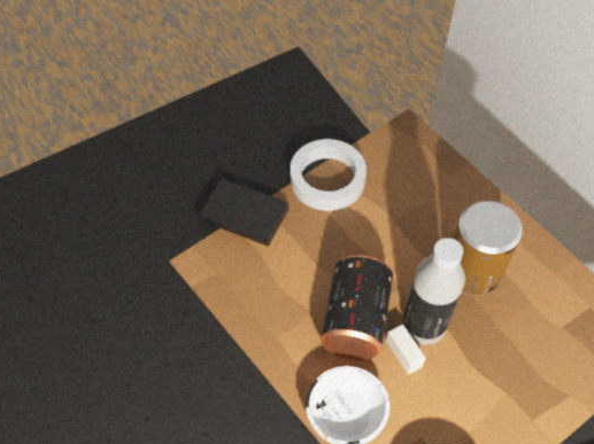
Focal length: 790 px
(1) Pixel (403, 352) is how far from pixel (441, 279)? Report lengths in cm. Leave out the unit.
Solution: 13
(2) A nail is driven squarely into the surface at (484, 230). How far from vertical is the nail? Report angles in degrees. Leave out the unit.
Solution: 0
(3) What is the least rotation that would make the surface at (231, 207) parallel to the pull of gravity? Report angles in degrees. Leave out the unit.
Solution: 90
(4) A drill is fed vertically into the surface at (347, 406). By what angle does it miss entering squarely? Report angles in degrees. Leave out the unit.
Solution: 0
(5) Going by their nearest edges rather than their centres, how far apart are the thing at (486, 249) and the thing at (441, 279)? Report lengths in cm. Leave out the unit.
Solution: 4
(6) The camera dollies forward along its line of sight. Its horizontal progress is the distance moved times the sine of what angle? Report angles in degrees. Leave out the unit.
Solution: 34
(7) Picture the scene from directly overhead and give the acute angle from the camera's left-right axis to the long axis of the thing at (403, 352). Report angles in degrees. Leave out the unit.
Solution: 61
